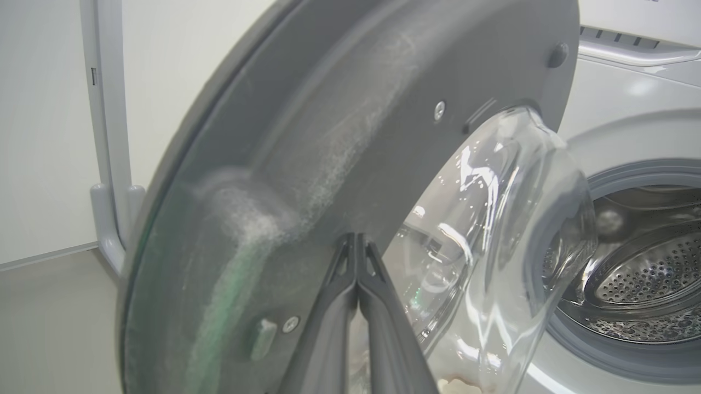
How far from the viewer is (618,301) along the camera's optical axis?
1.302 ft

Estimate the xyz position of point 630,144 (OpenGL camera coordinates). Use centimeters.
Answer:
(36.6, 8.4, -33.8)

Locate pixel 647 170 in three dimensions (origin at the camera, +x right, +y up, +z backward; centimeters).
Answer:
(38.7, 5.0, -33.5)

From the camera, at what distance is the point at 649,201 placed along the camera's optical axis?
348mm

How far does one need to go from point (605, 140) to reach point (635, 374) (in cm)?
35.4

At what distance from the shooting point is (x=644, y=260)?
37.2 cm

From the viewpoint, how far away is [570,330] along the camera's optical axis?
16.81 inches

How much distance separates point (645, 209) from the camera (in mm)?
355

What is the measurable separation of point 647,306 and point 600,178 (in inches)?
8.20

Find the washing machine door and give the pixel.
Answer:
[339,110]

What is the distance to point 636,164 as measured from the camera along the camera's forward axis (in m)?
0.340

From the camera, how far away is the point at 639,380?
14.82 inches

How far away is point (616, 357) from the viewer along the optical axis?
0.392m

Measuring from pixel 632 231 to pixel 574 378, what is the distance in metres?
0.258
